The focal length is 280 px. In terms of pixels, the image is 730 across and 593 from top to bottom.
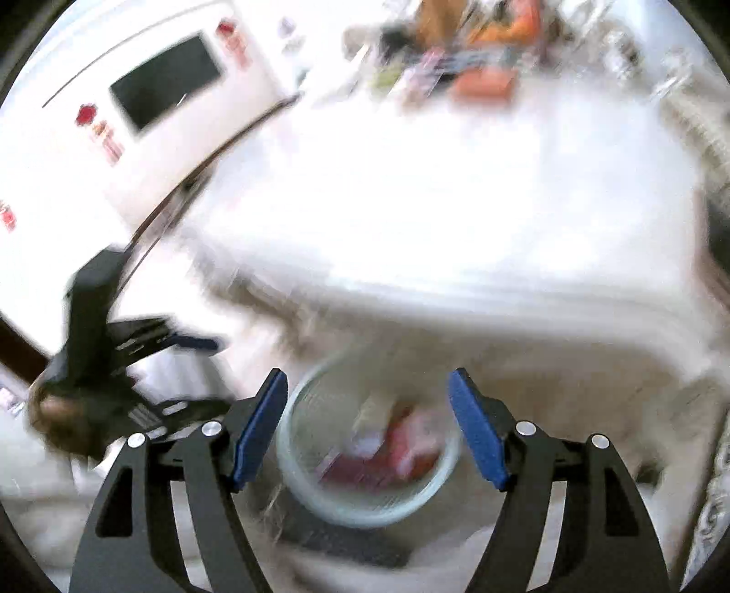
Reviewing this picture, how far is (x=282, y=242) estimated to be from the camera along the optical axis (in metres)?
0.186

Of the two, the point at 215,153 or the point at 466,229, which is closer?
the point at 466,229

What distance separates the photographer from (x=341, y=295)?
160mm

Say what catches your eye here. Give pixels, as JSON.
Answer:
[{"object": "dark pane", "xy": [164, 78]}]

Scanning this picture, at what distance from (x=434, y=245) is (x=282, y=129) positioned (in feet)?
1.310

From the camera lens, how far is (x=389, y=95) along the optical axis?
341 mm

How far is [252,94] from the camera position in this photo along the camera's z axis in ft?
8.200

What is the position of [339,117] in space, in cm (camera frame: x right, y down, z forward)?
(-4.1, -25.8, 33.0)

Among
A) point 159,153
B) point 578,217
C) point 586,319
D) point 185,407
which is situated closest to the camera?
point 586,319

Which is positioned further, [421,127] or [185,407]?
[421,127]

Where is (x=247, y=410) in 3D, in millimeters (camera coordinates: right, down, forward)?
(-40, 37, 82)

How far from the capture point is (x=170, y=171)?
86.16 inches

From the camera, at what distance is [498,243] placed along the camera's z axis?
130mm

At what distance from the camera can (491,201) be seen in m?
0.148

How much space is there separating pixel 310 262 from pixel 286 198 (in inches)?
3.61

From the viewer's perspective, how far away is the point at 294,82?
2.707 m

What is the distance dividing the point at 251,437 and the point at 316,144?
0.306m

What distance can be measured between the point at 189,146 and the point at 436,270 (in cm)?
332.4
